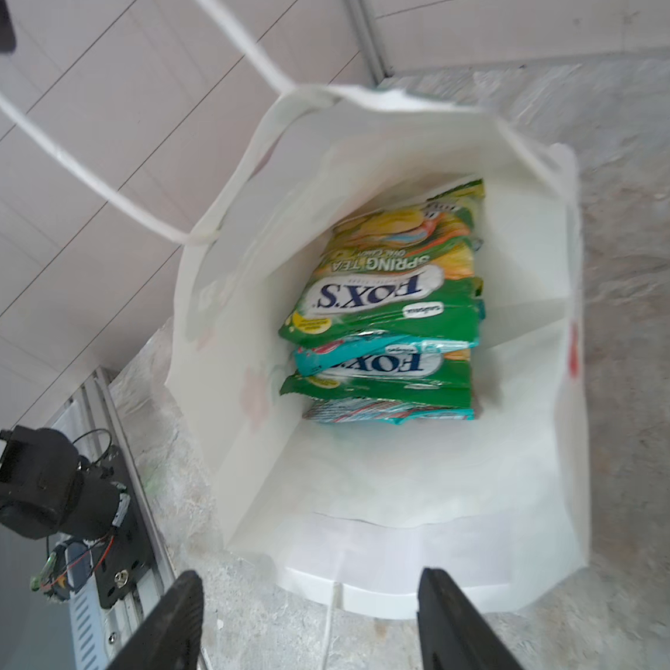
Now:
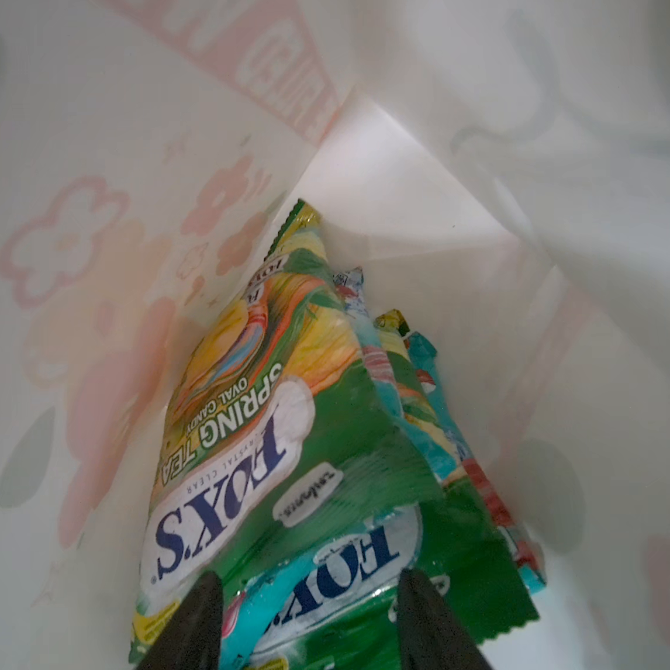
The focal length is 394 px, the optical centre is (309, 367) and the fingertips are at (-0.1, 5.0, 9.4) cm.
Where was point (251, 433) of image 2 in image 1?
[397, 276]
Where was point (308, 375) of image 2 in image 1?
[445, 269]
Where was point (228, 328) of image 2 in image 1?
[402, 220]
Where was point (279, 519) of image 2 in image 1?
[404, 312]
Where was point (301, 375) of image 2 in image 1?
[441, 267]
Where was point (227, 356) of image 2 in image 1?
[398, 234]
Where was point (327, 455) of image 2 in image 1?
[441, 300]
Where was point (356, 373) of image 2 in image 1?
[468, 282]
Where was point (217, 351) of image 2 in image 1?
[392, 228]
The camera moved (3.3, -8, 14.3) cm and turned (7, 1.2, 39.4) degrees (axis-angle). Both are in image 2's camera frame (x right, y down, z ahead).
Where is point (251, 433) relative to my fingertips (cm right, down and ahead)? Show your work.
Match in image 1: (397, 276)
Lens distortion: small, but non-square pixels can throw off triangulation
Depth by eye ≈ 15.3 cm
Right of the camera ≈ -2.3 cm
Down from the camera ≈ 2.4 cm
Offset = (right, down, depth) - fingertips = (-2.3, 2.4, 15.3) - (-0.1, 5.0, 9.4) = (-2.2, -2.6, 5.9) cm
Is that point where the fingertips would close? no
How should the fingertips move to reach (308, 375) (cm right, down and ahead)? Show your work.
Match in image 1: (445, 269)
Lens distortion: small, but non-square pixels can throw off triangulation
Depth by eye ≈ 14.4 cm
Right of the camera = (x - centre x) × depth / focal length = (308 - 309) × 14.4 / 394 = 0.0 cm
Down from the camera = (y - centre y) × depth / focal length = (375 - 367) × 14.4 / 394 = 0.3 cm
Offset = (right, down, depth) - fingertips = (0.0, 0.3, 14.4) - (-0.1, 5.0, 9.4) = (0.1, -4.7, 5.0) cm
Is that point where the fingertips would close? no
